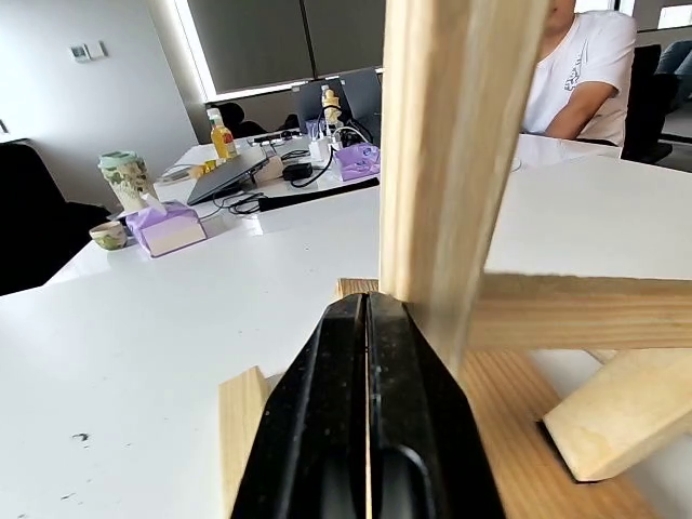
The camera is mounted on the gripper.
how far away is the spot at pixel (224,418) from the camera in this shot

Roughly 23.9 centimetres.

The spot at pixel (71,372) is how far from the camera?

Roughly 34.0 centimetres.

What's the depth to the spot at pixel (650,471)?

Roughly 18.3 centimetres.

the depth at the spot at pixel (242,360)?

Roughly 31.9 centimetres.

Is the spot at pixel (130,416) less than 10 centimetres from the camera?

No.

